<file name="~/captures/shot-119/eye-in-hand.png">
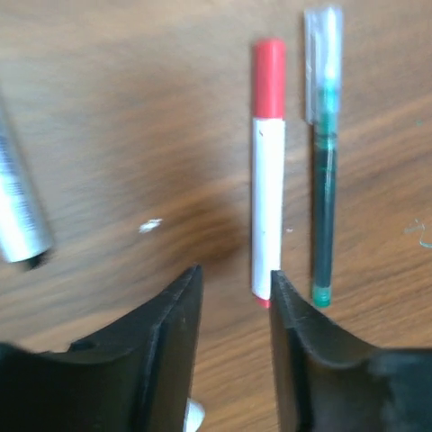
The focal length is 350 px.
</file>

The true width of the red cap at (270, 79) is 1 cm.
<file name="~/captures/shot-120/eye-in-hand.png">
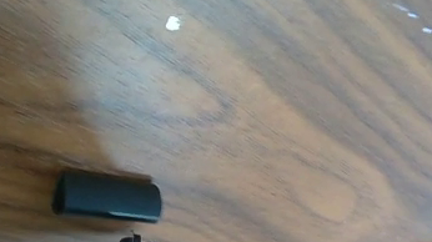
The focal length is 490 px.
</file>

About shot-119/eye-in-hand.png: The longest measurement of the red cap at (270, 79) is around 3 cm.
